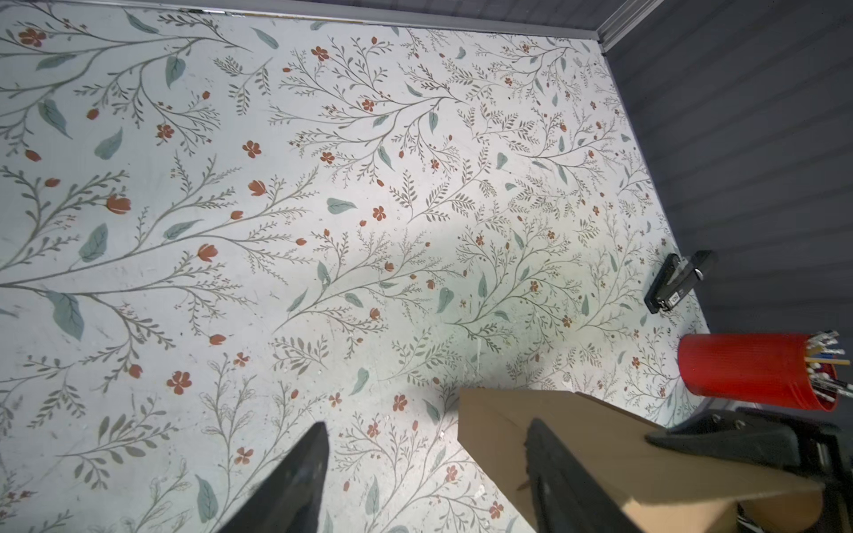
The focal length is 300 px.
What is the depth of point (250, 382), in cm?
26.8
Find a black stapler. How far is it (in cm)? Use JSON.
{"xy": [671, 287], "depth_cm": 52.4}
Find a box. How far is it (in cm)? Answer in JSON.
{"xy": [673, 491], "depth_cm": 14.7}
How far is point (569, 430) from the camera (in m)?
0.221
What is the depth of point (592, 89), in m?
0.595
